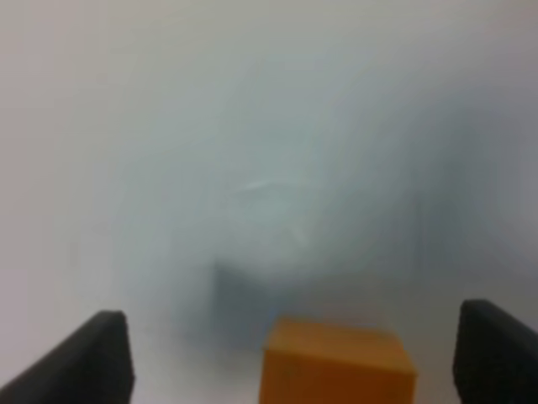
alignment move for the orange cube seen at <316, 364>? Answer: Right by 10 millimeters, down by 16 millimeters.
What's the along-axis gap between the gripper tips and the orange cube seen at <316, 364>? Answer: Roughly 8 millimeters.
